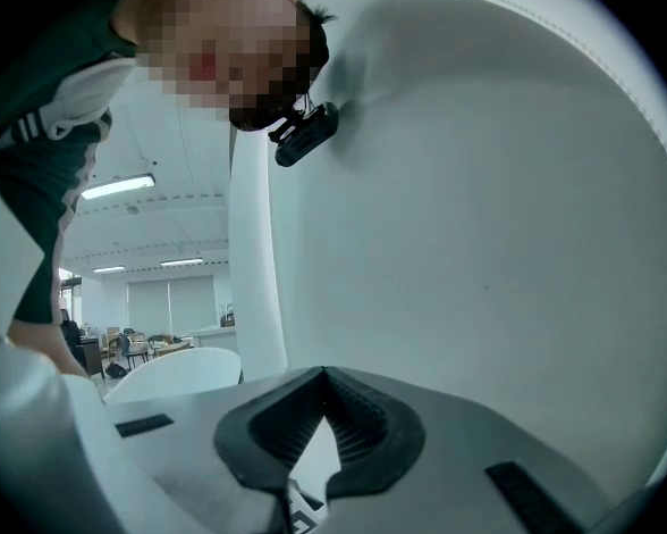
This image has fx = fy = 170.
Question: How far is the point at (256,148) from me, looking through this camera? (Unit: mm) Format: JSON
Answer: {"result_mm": 755}

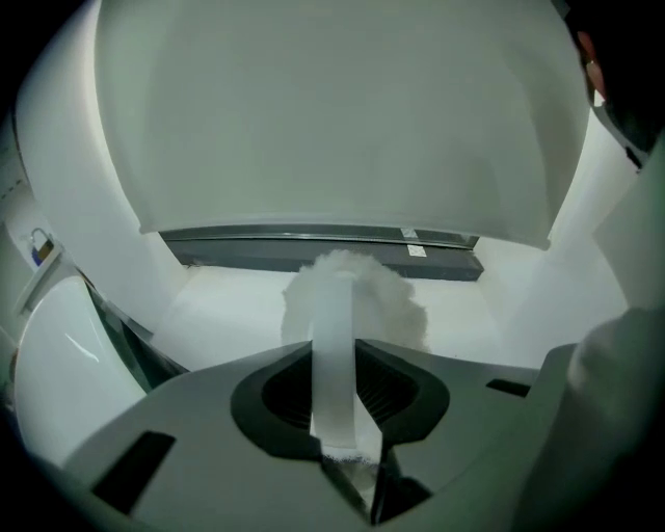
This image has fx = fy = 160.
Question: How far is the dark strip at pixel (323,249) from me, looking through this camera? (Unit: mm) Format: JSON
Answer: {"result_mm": 362}

